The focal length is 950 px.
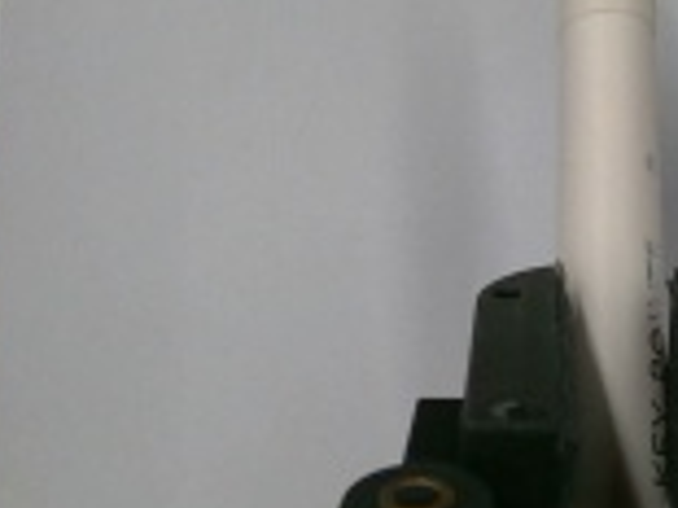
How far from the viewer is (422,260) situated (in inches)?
6.53

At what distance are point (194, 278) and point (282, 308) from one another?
1.7 cm

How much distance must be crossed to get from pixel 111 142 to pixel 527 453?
13.7 cm

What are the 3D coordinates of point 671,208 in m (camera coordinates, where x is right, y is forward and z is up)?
(0.058, 0.159, 0.008)

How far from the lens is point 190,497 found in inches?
6.25

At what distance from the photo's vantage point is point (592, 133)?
94mm

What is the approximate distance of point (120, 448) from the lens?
0.540 ft

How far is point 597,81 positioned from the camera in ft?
0.316

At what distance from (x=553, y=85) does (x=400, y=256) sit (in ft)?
0.143

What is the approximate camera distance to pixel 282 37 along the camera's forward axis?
19.1 centimetres

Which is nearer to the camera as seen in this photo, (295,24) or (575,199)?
(575,199)

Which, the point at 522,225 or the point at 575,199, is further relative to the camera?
the point at 522,225

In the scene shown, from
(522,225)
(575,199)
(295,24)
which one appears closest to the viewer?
(575,199)

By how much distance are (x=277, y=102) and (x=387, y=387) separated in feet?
0.198

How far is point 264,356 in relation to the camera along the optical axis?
0.543ft

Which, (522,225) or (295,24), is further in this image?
(295,24)

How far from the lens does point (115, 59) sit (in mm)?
198

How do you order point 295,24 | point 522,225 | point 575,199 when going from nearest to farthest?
1. point 575,199
2. point 522,225
3. point 295,24

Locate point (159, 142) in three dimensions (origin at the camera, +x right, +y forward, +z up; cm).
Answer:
(-3.2, 18.7, 2.1)

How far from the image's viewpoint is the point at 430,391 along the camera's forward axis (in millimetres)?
156

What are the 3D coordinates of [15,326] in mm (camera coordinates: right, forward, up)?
(-55, 178, -13)

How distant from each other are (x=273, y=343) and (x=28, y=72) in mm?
78
